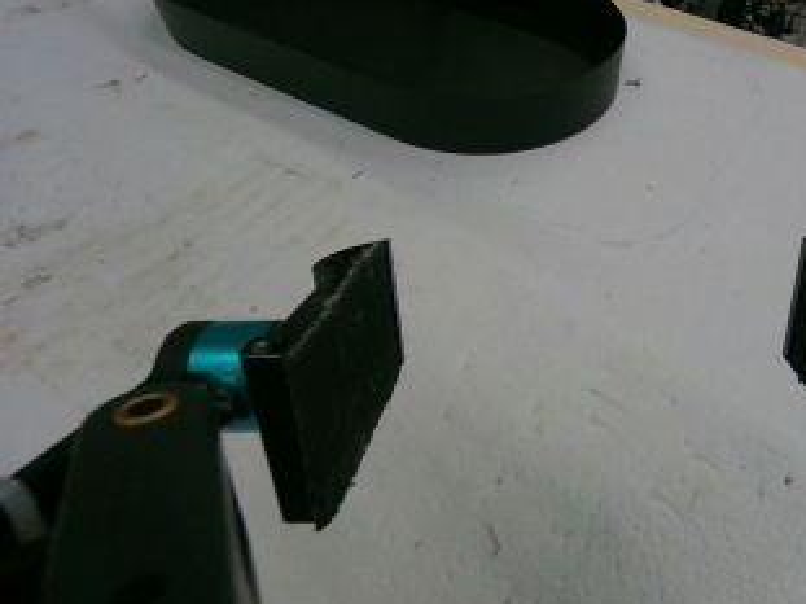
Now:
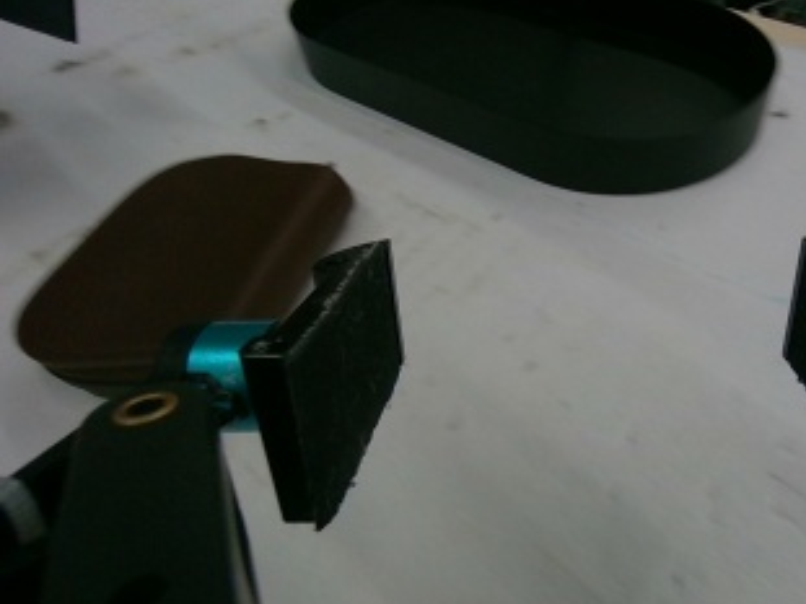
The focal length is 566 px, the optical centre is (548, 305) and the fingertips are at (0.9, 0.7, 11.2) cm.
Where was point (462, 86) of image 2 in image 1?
[332, 53]
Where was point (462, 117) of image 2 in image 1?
[323, 79]
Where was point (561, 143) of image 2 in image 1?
[417, 103]
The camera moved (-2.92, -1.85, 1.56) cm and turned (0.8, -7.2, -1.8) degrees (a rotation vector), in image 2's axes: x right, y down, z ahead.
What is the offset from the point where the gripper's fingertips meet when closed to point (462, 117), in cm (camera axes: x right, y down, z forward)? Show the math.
Match in image 1: (323, 79)
Lens distortion: small
With the camera's turn undone = (323, 79) rotated by (-0.8, 7.2, 1.8) degrees = (409, 91)
Shift in x = 409 - 462 = -53 px
Pixels from centre = 409 - 548 = -139 px
Depth = (focal length * move right - pixels from centre * move ahead) / shift = (566 * (-2.92) - (-139) * 1.56) / (-53) = (-1652.72 - (-216.84)) / (-53) = -1435.88 / (-53) = 27.1 cm
Right of the camera = (x - centre x) * depth / focal length = (462 - 548) * 27.1 / 566 = -4.1 cm
Down from the camera = (y - centre y) * depth / focal length = (117 - 305) * 27.1 / 566 = -9.0 cm
Offset = (right, down, depth) - fingertips = (-4.1, -9.0, 27.1) - (0.9, 0.7, 11.2) = (-5.0, -9.7, 15.9) cm
If I closed now, would that point be between the fingertips? no
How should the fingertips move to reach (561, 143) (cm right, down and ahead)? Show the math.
Match in image 1: (417, 103)
Lens distortion: small
With the camera's turn undone = (417, 103) rotated by (-0.8, 7.2, 1.8) degrees = (497, 113)
Shift in x = 497 - 561 = -64 px
Pixels from centre = 497 - 548 = -51 px
Depth = (focal length * move right - pixels from centre * move ahead) / shift = (566 * (-2.92) - (-51) * 1.56) / (-64) = (-1652.72 - (-79.56)) / (-64) = -1573.16 / (-64) = 24.6 cm
Right of the camera = (x - centre x) * depth / focal length = (561 - 548) * 24.6 / 566 = 0.6 cm
Down from the camera = (y - centre y) * depth / focal length = (143 - 305) * 24.6 / 566 = -7.0 cm
Offset = (right, down, depth) - fingertips = (0.6, -7.0, 24.6) - (0.9, 0.7, 11.2) = (-0.3, -7.7, 13.4) cm
If I closed now, would that point be between the fingertips? no
